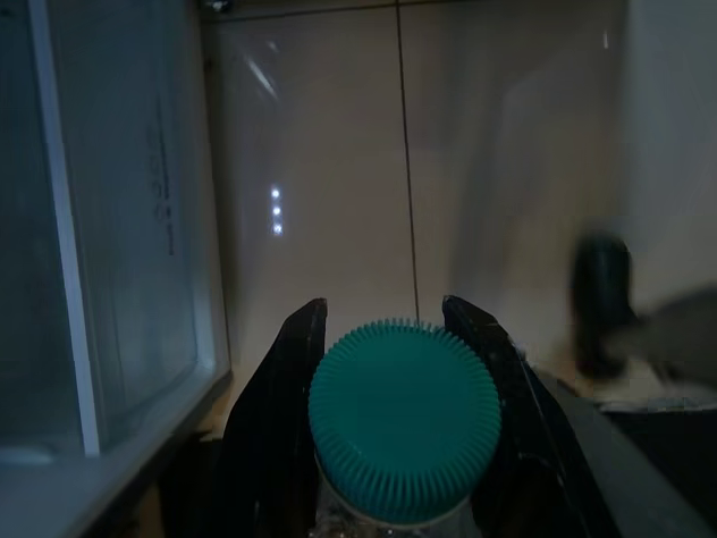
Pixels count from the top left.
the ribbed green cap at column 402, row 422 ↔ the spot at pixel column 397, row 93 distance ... 58.8 cm
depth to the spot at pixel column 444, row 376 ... 7.1 cm
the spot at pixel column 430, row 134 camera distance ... 60.0 cm
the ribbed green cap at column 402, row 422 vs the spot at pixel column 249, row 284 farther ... the spot at pixel column 249, row 284
